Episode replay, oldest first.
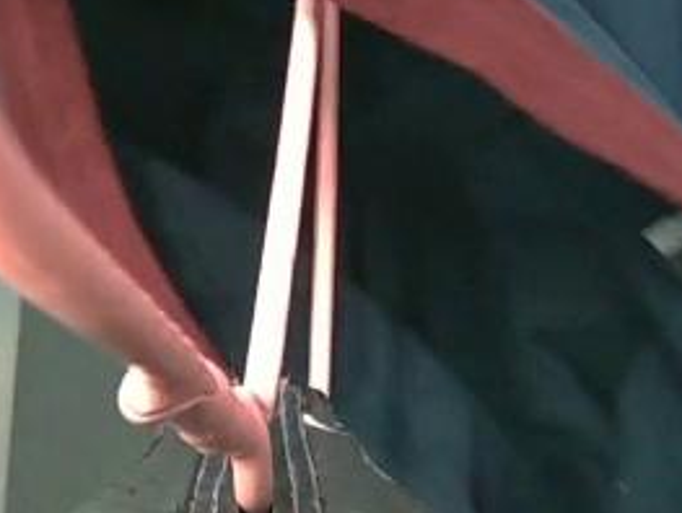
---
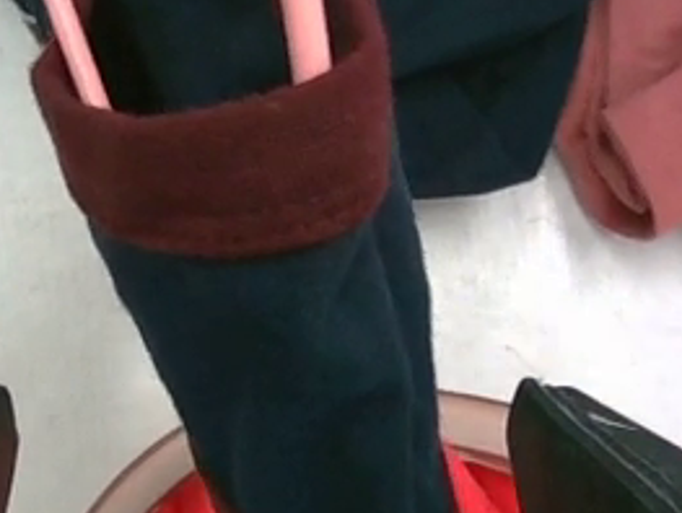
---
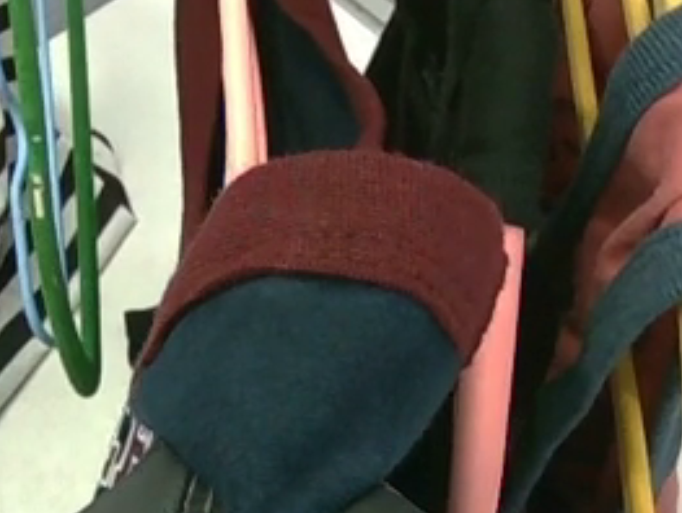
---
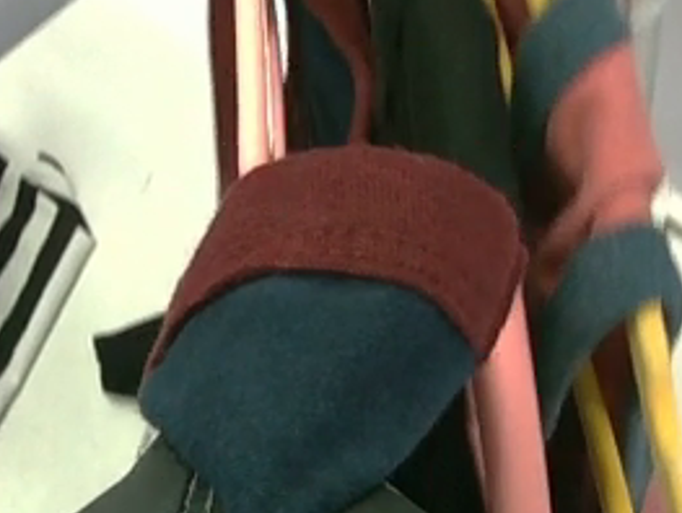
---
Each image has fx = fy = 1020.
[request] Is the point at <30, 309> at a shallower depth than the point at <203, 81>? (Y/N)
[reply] Y
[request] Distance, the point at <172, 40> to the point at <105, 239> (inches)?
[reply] 7.5 inches
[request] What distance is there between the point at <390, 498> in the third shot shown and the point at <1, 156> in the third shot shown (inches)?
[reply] 22.8 inches
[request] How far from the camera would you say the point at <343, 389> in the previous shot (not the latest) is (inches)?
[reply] 4.1 inches
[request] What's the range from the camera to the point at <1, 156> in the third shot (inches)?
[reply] 24.7 inches
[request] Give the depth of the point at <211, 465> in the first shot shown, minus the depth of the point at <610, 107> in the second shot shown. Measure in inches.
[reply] -12.2 inches
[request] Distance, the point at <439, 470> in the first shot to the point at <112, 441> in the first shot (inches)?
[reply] 7.0 inches
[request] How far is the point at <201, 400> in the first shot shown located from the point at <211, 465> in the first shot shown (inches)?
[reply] 0.7 inches
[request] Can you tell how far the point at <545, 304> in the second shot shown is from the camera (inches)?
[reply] 18.1 inches
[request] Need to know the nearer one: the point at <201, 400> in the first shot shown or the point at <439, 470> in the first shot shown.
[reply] The point at <201, 400> in the first shot shown
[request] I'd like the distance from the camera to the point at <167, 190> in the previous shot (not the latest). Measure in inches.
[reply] 29.7 inches
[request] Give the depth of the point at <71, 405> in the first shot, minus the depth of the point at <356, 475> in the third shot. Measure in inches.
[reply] 11.4 inches
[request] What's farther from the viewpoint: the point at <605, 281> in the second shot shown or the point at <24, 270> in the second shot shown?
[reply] The point at <605, 281> in the second shot shown
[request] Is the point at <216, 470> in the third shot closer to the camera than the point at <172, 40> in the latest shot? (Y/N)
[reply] Y
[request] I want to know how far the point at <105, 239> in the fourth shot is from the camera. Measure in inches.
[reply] 28.1 inches
